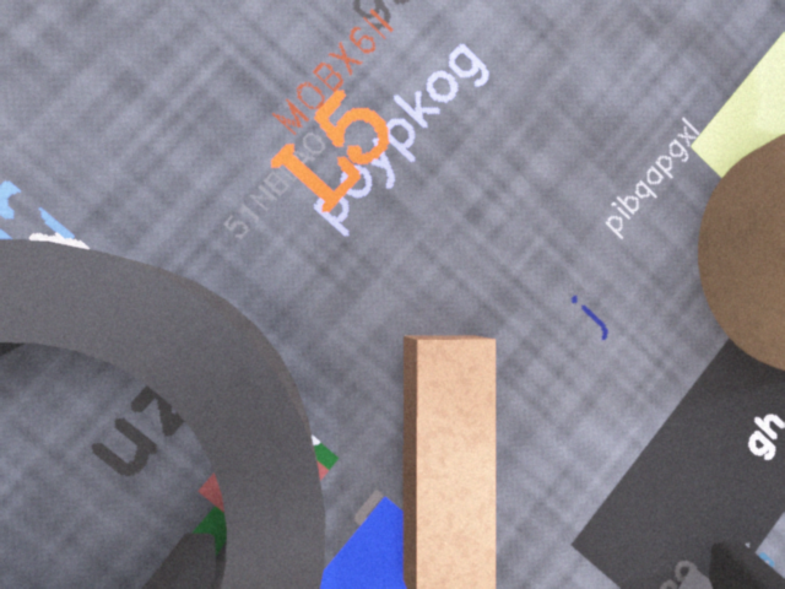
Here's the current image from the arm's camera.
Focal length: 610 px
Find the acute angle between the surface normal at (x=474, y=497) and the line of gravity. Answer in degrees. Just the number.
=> 0
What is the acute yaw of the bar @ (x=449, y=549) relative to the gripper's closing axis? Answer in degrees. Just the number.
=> 90
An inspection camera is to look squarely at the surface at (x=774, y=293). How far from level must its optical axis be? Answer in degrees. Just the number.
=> 6
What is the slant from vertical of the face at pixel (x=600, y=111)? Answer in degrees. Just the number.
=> 90
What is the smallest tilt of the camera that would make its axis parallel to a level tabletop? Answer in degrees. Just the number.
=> 80
